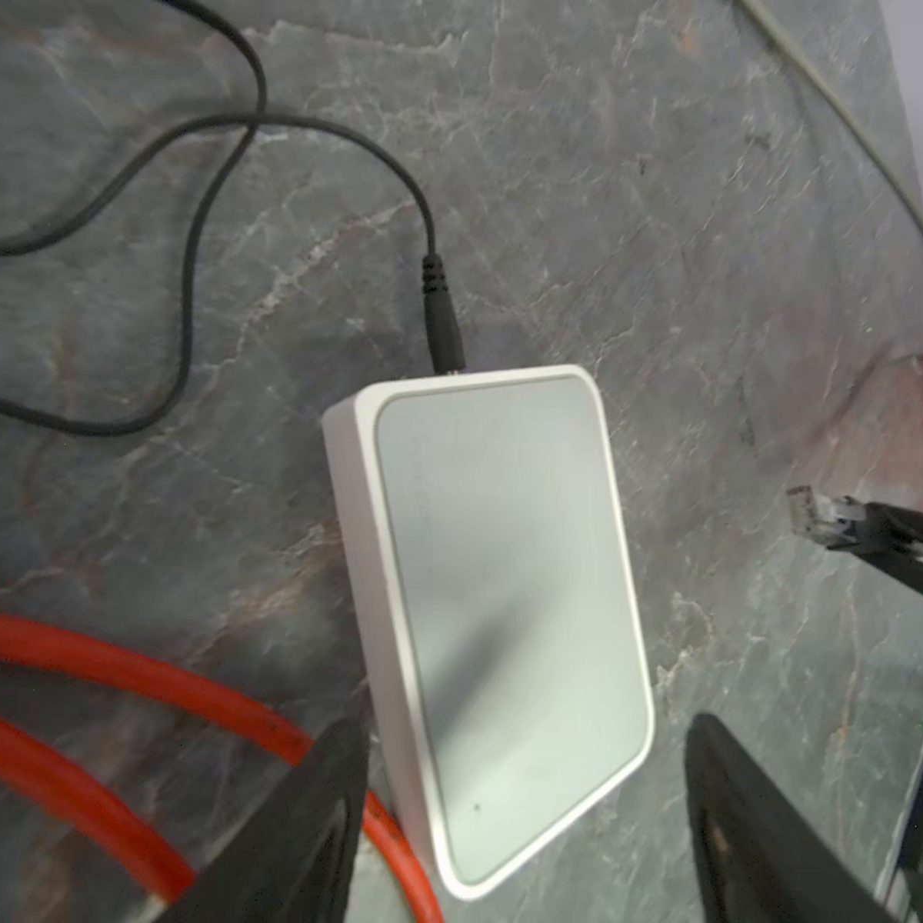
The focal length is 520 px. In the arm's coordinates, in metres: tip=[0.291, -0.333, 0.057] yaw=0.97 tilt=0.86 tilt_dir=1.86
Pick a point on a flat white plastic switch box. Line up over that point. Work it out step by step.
Flat white plastic switch box: at (486, 561)
Spot straight below the gripper: (456, 725)
Error right in the picture ≈ 0.007 m
Error up in the picture ≈ 0.031 m
Picture right, in the arm's axes = (cos(yaw), sin(yaw)) = (cos(0.97), sin(0.97)) = (0.565, 0.825)
Picture up, in the arm's axes = (-sin(yaw), cos(yaw)) = (-0.825, 0.565)
Move = error right × picture right + error up × picture up = 0.007 × (0.565, 0.825) + 0.031 × (-0.825, 0.565) = (-0.022, 0.023) m
New position = tip + move = (0.291, -0.333) + (-0.022, 0.023) = (0.269, -0.310) m
Distance to move = √((-0.022)² + 0.023²) = 0.032 m
Lined up already (within 0.02 m)? 0.032 ≥ 0.02, so no
